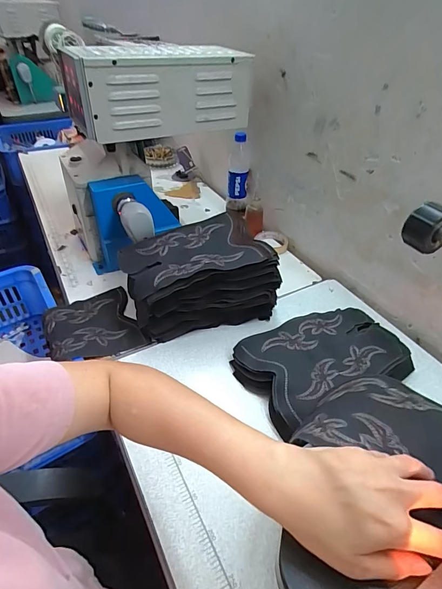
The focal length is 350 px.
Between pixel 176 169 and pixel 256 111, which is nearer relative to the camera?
pixel 256 111

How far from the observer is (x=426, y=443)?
1.085 ft

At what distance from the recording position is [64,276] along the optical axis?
81.1 cm

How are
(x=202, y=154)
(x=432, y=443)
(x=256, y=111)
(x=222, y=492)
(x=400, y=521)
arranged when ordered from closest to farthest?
(x=400, y=521), (x=432, y=443), (x=222, y=492), (x=256, y=111), (x=202, y=154)

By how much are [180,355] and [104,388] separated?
11.73 inches

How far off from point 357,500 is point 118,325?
0.539m

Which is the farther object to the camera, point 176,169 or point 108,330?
point 176,169

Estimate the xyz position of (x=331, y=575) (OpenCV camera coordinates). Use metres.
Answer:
(0.082, 0.207, 0.259)

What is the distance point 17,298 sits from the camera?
849mm

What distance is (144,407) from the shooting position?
331mm

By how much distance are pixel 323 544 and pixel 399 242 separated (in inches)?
21.48

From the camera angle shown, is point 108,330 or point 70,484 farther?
point 108,330

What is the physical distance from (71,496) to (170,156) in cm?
113.4

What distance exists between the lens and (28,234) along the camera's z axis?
1578mm

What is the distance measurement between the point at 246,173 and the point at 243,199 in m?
0.074

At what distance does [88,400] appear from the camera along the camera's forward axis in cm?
34.2

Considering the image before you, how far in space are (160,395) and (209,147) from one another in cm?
103.9

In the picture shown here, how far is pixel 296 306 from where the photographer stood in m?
0.735

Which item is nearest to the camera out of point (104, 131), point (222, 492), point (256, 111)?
point (222, 492)

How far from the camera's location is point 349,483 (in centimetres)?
25.0

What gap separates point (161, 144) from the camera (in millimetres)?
1352

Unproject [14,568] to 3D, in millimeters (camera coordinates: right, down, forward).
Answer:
(-145, 193, 246)

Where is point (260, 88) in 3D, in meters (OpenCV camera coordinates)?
(0.090, -0.467, 0.794)
